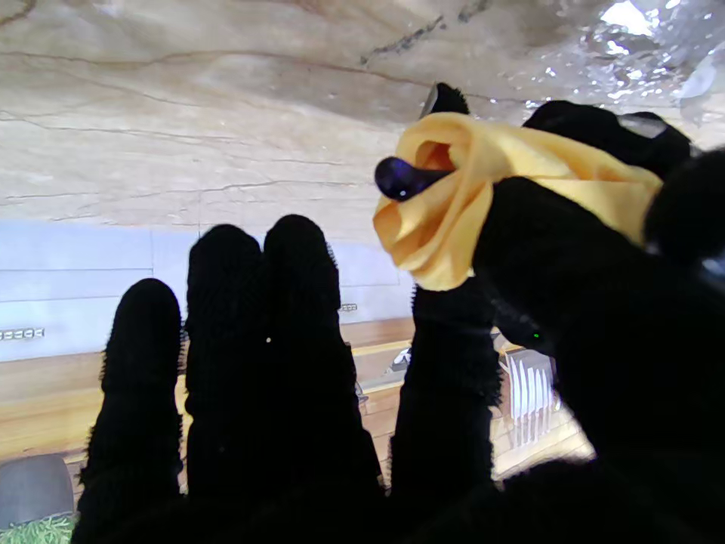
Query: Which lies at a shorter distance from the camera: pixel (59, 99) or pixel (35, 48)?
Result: pixel (35, 48)
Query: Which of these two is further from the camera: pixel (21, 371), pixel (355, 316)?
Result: pixel (355, 316)
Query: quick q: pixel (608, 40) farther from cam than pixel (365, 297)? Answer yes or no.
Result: No.
